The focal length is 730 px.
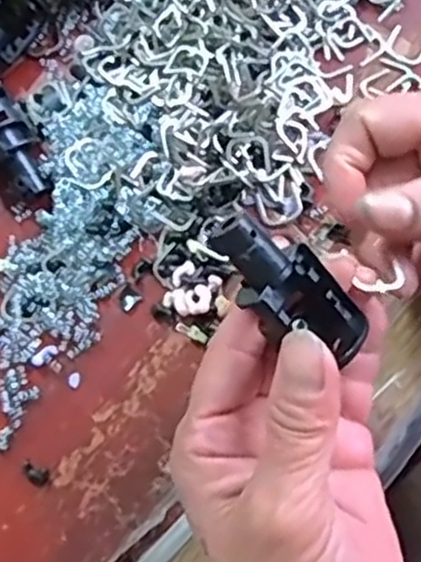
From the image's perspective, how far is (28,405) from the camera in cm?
30.5

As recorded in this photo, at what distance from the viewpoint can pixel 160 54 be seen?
32.1cm

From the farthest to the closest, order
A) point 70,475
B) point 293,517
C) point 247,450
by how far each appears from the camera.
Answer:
point 70,475, point 247,450, point 293,517

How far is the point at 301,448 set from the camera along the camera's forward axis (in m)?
0.20

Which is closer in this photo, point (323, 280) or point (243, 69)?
point (323, 280)

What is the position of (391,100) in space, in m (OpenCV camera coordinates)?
(0.060, -0.059, 0.232)

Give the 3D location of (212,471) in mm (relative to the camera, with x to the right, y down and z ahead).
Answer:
(1, 56, 226)

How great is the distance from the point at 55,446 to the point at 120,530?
0.04m

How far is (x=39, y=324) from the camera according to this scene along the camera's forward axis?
309mm

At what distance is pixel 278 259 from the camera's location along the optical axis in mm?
212

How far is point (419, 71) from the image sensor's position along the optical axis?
318mm

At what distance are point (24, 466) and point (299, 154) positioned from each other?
0.556ft

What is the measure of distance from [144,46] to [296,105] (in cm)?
7.5

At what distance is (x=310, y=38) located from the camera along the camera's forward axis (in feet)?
1.06

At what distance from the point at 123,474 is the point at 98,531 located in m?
0.02

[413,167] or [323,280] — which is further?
[413,167]

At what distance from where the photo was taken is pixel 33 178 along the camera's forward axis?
1.031 feet

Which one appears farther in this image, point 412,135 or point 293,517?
point 412,135

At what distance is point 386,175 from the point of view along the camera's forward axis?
243 mm

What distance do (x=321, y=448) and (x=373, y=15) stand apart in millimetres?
212

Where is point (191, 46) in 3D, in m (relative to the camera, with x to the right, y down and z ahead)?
(-0.008, -0.105, 0.317)

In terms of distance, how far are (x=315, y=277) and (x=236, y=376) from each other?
0.127 ft

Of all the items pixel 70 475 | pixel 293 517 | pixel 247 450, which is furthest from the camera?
pixel 70 475
